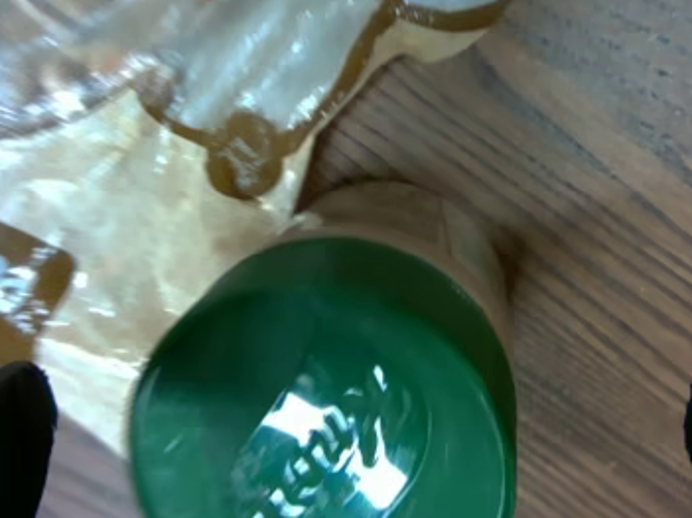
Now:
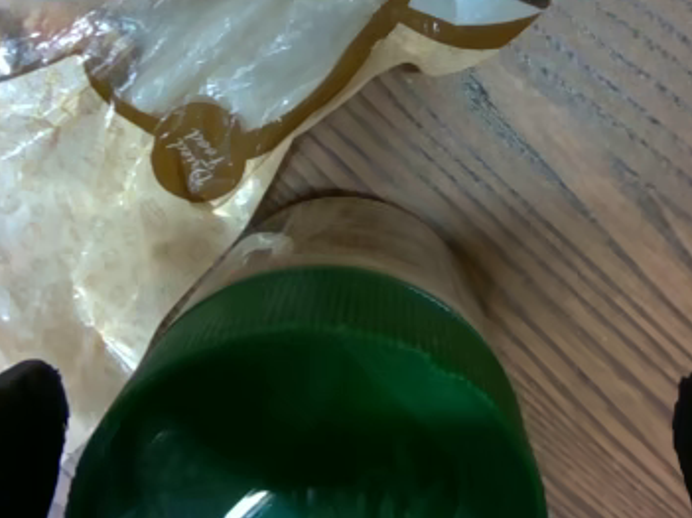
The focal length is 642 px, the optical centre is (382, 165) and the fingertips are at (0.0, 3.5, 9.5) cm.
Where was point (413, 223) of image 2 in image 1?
[426, 197]
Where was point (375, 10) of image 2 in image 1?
[374, 10]
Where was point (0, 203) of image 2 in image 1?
[91, 218]
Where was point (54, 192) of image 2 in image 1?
[131, 204]
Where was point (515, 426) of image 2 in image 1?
[488, 363]
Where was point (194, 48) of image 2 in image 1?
[225, 68]
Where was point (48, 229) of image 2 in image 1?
[131, 236]
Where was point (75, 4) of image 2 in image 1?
[125, 46]
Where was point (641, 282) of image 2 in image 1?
[672, 231]
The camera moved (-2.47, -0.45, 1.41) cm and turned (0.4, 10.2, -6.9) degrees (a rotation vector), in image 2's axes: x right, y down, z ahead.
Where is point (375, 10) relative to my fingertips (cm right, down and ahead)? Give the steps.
In image 1: (374, 10)
Lens distortion: small
Without the rotation = (374, 10) rotated by (-0.4, -10.2, 6.9) degrees = (277, 6)
Shift in x = 277 - 375 = -98 px
Pixels from centre = 277 - 382 = -105 px
Depth = (focal length × move right - pixels from centre × move ahead) / shift = (642 × (-2.47) - (-105) × 1.41) / (-98) = (-1585.74 - (-148.05)) / (-98) = -1437.69 / (-98) = 14.7 cm
Right of the camera = (x - centre x) × depth / focal length = (375 - 382) × 14.7 / 642 = -0.2 cm
Down from the camera = (y - centre y) × depth / focal length = (10 - 165) × 14.7 / 642 = -3.5 cm
From the fingertips = (right, down, depth) - fingertips = (-0.2, -3.5, 14.7) - (0.0, 3.5, 9.5) = (-0.2, -7.0, 5.2) cm
Between the fingers? no
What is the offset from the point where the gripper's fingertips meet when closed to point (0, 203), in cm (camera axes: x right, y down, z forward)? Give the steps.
In image 1: (91, 218)
Lens distortion: small
Without the rotation = (91, 218) rotated by (-0.4, -10.2, 6.9) degrees = (-66, 182)
Shift in x = -66 - 0 = -66 px
Pixels from centre = -66 - 382 = -448 px
Depth = (focal length × move right - pixels from centre × move ahead) / shift = (642 × (-2.47) - (-448) × 1.41) / (-66) = (-1585.74 - (-631.68)) / (-66) = -954.06 / (-66) = 14.5 cm
Right of the camera = (x - centre x) × depth / focal length = (0 - 382) × 14.5 / 642 = -8.6 cm
Down from the camera = (y - centre y) × depth / focal length = (203 - 165) × 14.5 / 642 = 0.9 cm
From the fingertips = (right, down, depth) - fingertips = (-8.6, 0.9, 14.5) - (0.0, 3.5, 9.5) = (-8.6, -2.6, 5.0) cm
Between the fingers? no
